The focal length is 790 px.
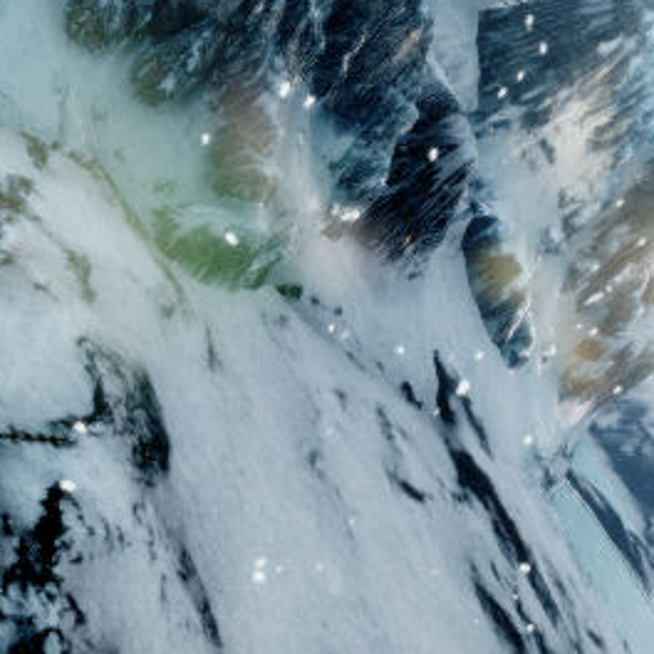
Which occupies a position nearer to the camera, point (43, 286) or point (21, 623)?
point (21, 623)

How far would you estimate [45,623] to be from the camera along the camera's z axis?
4.31 m

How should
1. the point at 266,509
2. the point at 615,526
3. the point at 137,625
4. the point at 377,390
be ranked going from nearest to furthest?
the point at 137,625 → the point at 266,509 → the point at 377,390 → the point at 615,526

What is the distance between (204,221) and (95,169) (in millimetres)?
1257

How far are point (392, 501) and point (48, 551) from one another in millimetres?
6114

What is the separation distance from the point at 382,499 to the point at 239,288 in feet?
10.2

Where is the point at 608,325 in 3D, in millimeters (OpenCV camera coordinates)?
(9205, -77, 24774)

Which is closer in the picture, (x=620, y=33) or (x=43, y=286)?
(x=43, y=286)

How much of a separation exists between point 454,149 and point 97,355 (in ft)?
28.0

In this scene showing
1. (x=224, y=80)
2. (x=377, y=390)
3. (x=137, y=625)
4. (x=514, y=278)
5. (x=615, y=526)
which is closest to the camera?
(x=137, y=625)

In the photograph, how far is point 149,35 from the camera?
821 cm

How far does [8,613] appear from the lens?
415 centimetres

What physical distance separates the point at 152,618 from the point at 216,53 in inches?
235

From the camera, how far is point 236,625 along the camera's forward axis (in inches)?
238

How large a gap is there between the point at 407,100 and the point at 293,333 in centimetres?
430

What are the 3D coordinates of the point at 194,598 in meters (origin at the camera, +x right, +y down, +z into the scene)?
(-0.83, 1.79, 5.67)

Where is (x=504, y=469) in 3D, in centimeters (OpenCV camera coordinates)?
(388, 301, 1693)

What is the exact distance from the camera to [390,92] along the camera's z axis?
468 inches

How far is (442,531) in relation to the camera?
11.1 m

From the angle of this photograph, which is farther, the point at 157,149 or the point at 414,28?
the point at 414,28

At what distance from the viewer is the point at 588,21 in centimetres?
1977

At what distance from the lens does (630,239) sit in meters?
23.0

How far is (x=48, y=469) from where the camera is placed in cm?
499
